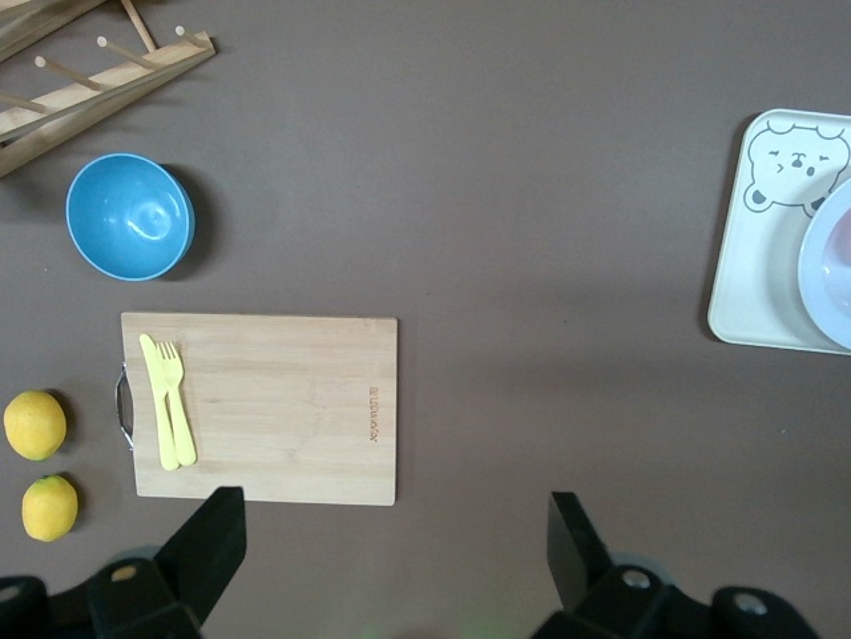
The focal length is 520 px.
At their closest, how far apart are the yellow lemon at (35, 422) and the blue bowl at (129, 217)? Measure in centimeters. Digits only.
17.9

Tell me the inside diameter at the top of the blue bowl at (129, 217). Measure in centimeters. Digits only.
12.1

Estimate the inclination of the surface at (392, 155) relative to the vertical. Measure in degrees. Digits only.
90

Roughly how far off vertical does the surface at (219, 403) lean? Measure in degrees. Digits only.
89

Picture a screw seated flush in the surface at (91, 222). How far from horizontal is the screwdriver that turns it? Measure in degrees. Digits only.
43

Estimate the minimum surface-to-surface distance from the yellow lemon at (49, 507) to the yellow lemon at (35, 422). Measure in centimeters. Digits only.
3.5

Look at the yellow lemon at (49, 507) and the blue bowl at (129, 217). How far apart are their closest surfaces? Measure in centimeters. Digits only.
27.7

